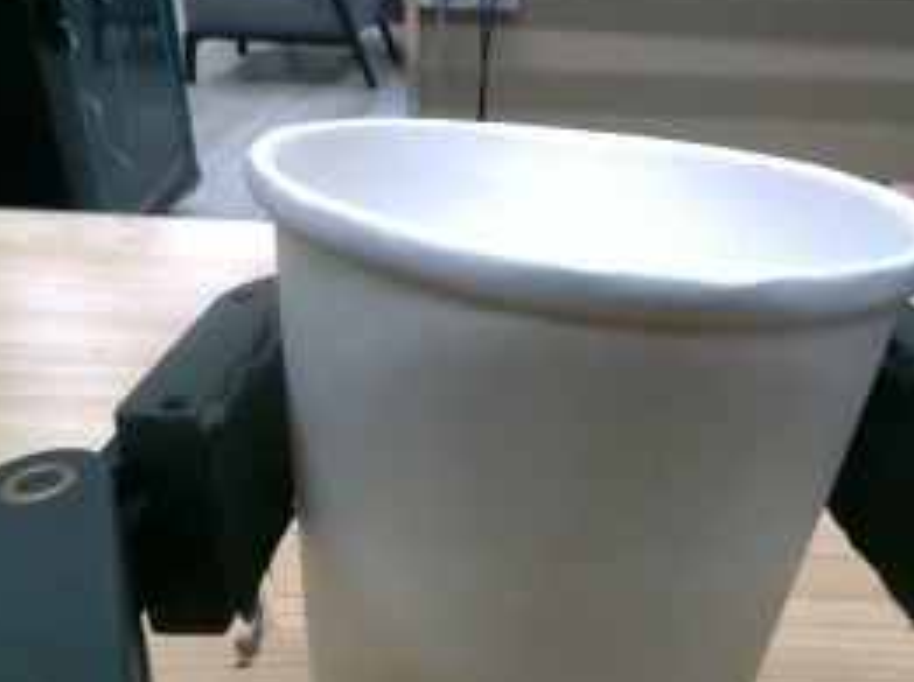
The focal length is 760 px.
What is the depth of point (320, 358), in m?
0.07
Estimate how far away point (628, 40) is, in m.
1.32
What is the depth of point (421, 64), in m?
1.35
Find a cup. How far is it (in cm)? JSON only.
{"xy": [590, 309], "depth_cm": 5.1}
